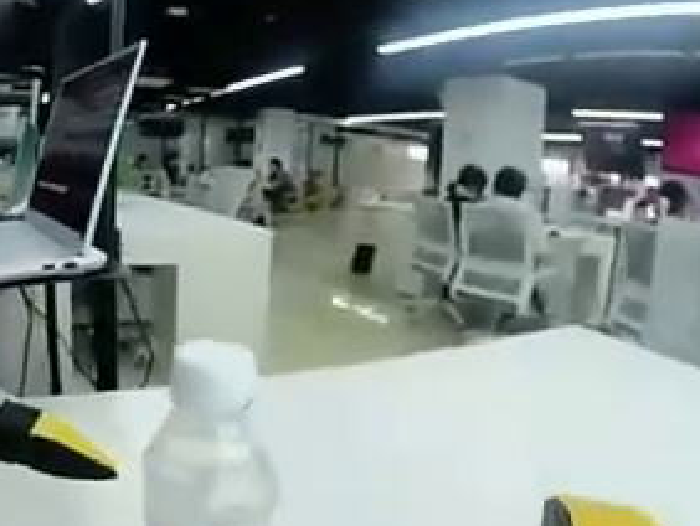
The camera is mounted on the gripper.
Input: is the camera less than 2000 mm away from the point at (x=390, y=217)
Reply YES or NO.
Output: NO
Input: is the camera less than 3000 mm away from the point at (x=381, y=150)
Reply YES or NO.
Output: NO
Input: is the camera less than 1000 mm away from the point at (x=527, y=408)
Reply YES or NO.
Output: YES
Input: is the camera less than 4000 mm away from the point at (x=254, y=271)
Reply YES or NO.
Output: YES
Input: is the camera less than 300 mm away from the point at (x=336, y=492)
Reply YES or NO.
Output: NO
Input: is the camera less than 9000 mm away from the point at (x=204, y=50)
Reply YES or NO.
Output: YES
